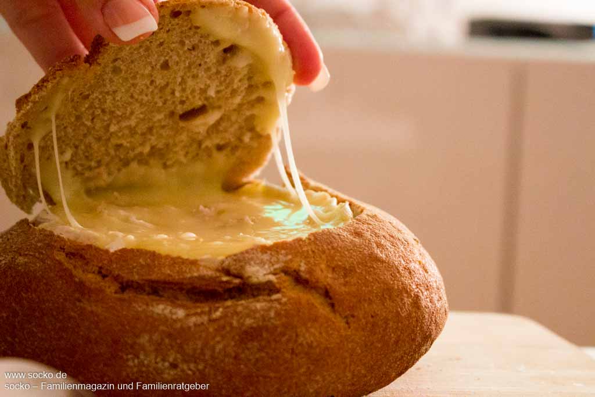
Length of the straight line joining the point at [68, 173] and the cheese strand at [293, 161]? No need to be exact. Spell it out.
=> Seven centimetres.
Tell me how far into the scene the cheese strand at [293, 161] sits, measured from the camera. No need to be exact. Spell it out.
=> Thirty-two centimetres.
camera to the point at [271, 317] distance pls
No need to be exact. Spell it out.
=> Twenty-eight centimetres.
Give me the range from the camera to the point at [68, 173]. No need to be exact. Spell it out.
=> Thirty-three centimetres.
Report the point-to-point distance between the point at [234, 23] and the point at [306, 263]. No need to be exact. Spell it out.
=> Eight centimetres.
